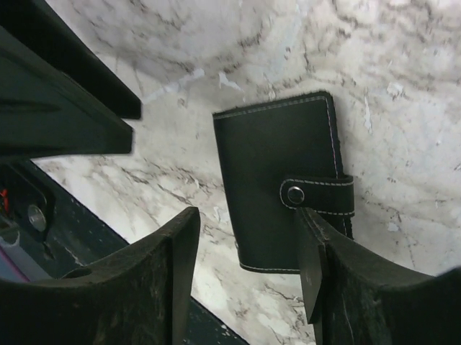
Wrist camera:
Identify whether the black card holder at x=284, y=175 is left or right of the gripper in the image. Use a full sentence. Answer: With respect to the fingers, the black card holder at x=284, y=175 is located on the right.
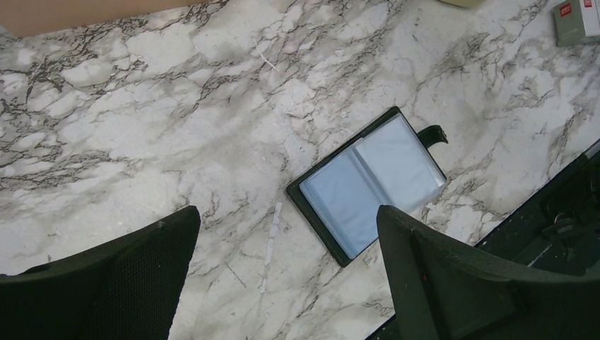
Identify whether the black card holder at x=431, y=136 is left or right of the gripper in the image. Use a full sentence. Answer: With respect to the fingers, the black card holder at x=431, y=136 is located on the right.
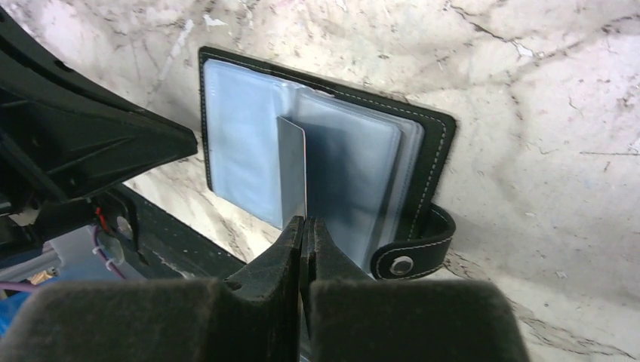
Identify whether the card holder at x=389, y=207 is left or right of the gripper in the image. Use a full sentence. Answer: With respect to the fingers, the card holder at x=389, y=207 is located on the right.
